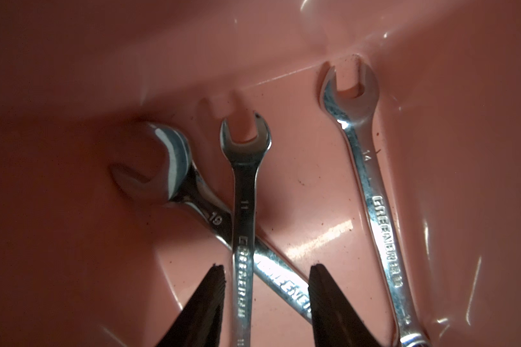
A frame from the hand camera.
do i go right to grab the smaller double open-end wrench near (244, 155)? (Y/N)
N

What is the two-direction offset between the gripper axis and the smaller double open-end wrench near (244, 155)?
1.1 cm to the left; 3.7 cm up.

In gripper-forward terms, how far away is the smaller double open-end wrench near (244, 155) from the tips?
About 3.5 cm.

